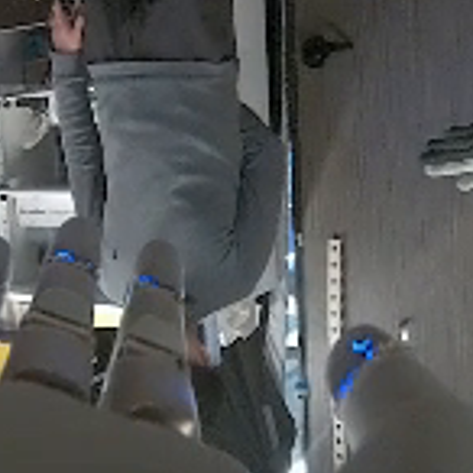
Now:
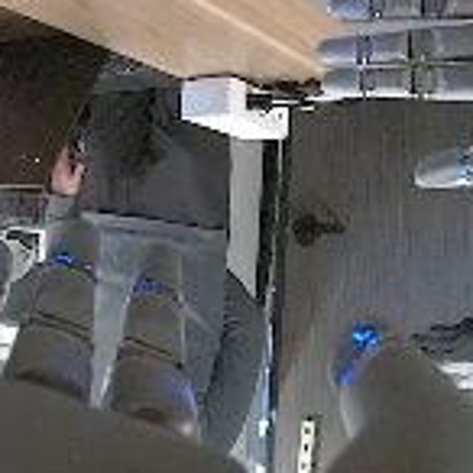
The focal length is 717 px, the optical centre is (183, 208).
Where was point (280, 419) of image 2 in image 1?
[307, 240]
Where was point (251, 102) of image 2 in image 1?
out of view
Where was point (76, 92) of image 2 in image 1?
out of view
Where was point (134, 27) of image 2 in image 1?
out of view
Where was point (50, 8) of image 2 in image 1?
out of view
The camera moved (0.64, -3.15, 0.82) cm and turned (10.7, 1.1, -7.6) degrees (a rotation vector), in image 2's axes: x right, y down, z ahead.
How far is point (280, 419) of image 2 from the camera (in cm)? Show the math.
Same point in image 1: (307, 240)
Lens distortion: small, but non-square pixels can throw off triangulation
Estimated depth: about 191.7 cm
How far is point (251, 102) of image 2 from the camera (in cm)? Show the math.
Same point in image 1: out of view, so can't triangulate
Estimated depth: about 81.7 cm
